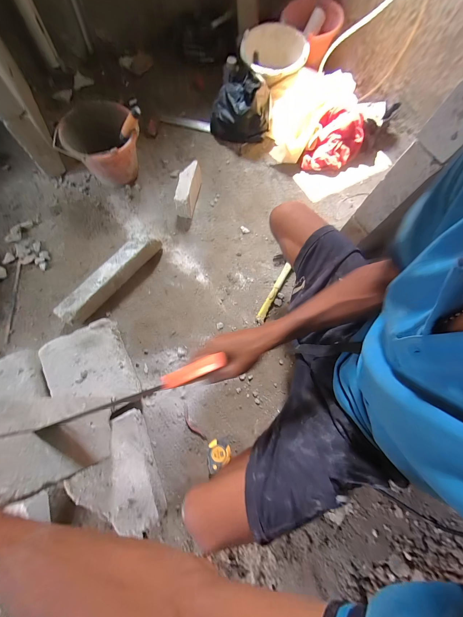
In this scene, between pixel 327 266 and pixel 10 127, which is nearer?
pixel 327 266

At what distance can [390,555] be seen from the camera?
1.976 feet

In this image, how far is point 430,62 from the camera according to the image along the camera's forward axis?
89.1 centimetres

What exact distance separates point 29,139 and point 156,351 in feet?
2.779

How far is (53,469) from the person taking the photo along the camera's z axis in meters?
0.354

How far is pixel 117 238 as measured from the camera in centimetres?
82.5

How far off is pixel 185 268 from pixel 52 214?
0.550 m

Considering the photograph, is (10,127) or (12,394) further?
(10,127)

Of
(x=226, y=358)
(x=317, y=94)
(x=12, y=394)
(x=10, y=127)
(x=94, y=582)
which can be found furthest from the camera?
(x=317, y=94)

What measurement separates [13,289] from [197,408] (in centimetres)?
72.4

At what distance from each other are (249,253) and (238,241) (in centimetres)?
6.3

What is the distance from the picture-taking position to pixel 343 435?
408mm

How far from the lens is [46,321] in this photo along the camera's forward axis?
0.715m

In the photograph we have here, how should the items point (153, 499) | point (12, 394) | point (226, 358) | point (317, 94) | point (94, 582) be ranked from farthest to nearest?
point (317, 94)
point (12, 394)
point (153, 499)
point (226, 358)
point (94, 582)

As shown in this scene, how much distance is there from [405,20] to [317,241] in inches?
41.72

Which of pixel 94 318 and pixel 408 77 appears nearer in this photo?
pixel 94 318

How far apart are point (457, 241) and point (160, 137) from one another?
3.703 ft

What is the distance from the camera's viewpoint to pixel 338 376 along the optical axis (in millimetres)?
446

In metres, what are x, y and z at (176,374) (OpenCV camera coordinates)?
(-0.087, 0.104, 0.354)

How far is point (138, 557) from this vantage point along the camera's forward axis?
17.9cm

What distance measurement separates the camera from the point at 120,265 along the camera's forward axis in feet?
2.326

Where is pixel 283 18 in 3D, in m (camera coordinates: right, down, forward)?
(0.207, -1.163, 0.978)

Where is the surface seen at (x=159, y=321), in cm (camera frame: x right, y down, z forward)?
(-23.9, 4.2, 74.1)
